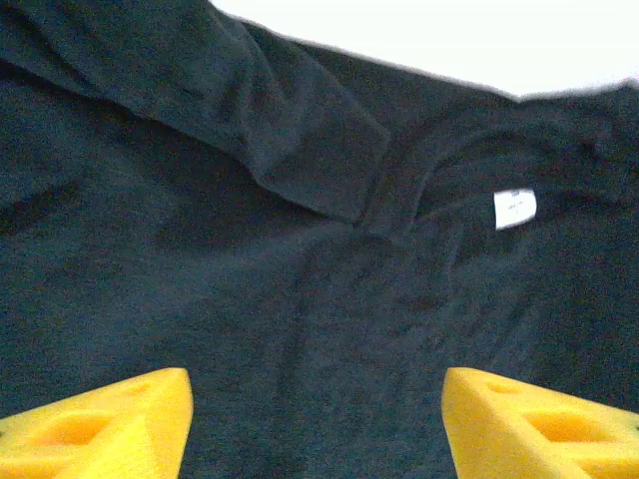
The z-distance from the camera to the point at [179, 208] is 187 mm.
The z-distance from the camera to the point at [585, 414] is 67 mm.
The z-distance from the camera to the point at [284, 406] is 198 mm.
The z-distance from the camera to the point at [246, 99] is 179 mm.
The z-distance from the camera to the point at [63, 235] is 172 mm.
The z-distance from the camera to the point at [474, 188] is 237 mm.
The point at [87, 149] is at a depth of 175 mm.
